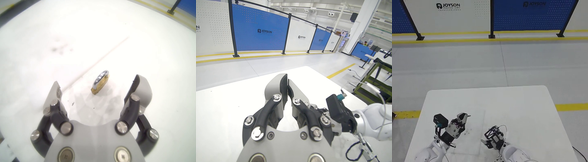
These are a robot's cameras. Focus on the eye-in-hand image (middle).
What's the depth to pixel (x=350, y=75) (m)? 2.745 meters.
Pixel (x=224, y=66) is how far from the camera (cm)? 135.6 centimeters.
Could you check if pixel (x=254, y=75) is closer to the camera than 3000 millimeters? Yes.
